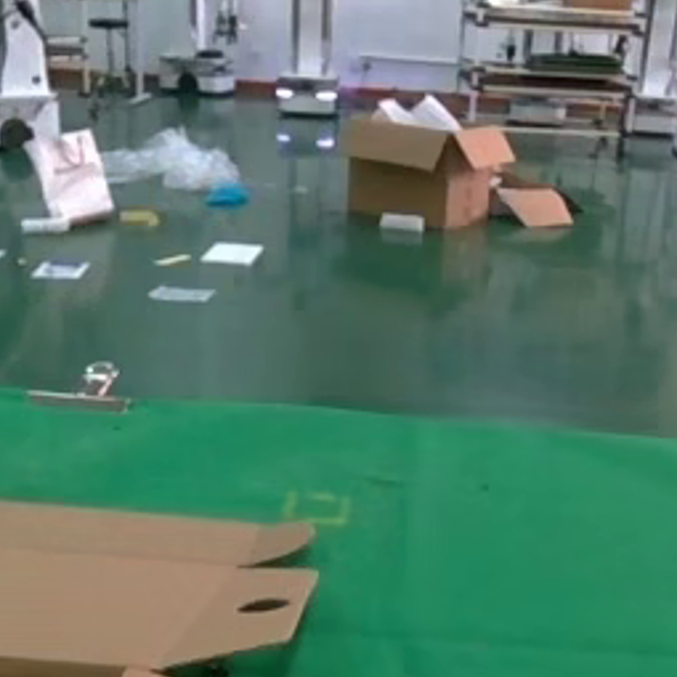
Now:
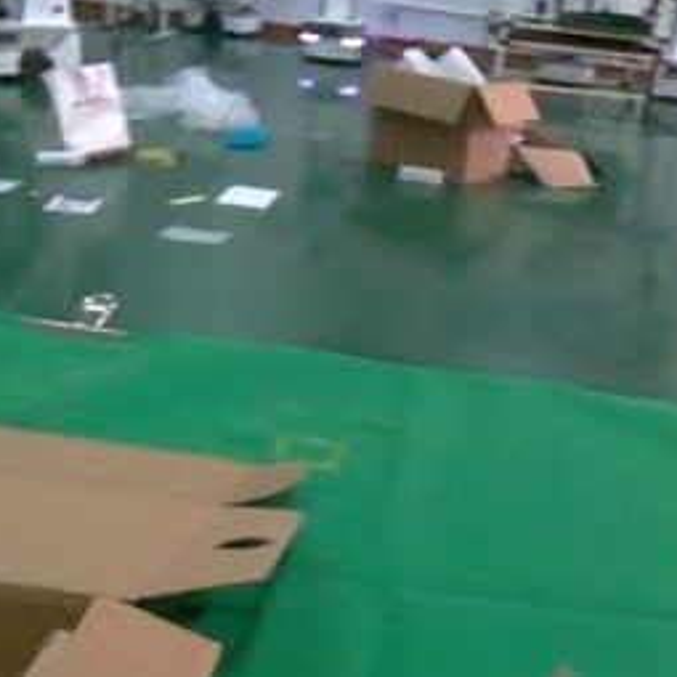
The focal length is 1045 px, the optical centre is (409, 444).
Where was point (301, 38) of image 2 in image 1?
[276, 94]
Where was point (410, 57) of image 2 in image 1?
[385, 107]
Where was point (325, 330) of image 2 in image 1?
[316, 381]
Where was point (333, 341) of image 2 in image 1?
[325, 391]
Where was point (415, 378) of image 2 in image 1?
[417, 429]
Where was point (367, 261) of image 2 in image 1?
[354, 310]
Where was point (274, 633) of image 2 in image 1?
out of view
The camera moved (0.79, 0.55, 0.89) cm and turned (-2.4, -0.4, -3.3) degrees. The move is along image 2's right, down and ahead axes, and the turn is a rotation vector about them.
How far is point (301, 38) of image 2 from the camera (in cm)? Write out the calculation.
Match in image 1: (276, 94)
Lens distortion: small
With the camera's turn undone = (276, 94) rotated by (2.4, 0.4, 3.3) degrees = (303, 38)
Shift in x = 303 - 301 = 2 px, too small to triangulate
Depth by eye ~ 598.6 cm
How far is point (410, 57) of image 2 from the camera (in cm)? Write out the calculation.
Match in image 1: (385, 107)
Lens distortion: small
With the camera's turn undone = (385, 107) rotated by (2.4, 0.4, 3.3) degrees = (413, 57)
Shift in x = 413 - 410 = 3 px, too small to triangulate
Depth by eye ~ 414.8 cm
